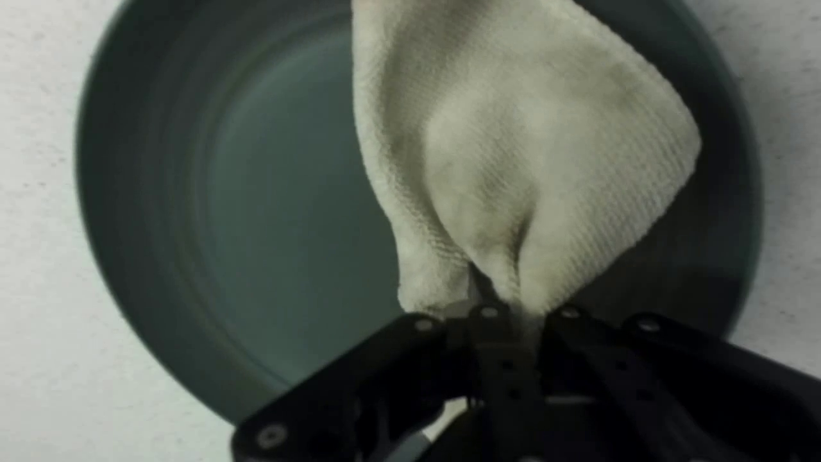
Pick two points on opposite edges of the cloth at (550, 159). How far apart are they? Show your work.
True size ≈ 10.1 cm
Endpoints: (363, 159), (696, 159)
Apparent size = 696 - 363 = 333 px
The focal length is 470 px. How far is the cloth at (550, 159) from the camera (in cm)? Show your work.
Depth = focal length · true size / apparent size = 470 · 10.1 / 333 = 14.3 cm
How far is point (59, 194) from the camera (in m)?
0.23
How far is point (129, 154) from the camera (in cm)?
20.0
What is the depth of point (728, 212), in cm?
16.5
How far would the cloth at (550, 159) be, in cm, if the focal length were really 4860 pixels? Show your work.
Depth = focal length · true size / apparent size = 4860 · 10.1 / 333 = 147.4 cm
